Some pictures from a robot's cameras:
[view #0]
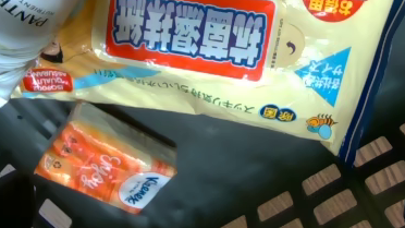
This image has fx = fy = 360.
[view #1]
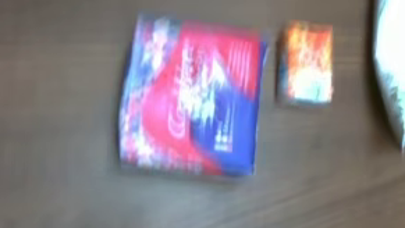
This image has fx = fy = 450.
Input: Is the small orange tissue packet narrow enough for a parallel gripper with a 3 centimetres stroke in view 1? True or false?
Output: false
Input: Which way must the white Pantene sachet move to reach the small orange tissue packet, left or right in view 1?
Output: left
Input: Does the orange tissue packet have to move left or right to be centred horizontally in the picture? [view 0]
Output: right
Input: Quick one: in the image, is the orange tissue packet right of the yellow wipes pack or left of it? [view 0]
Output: left
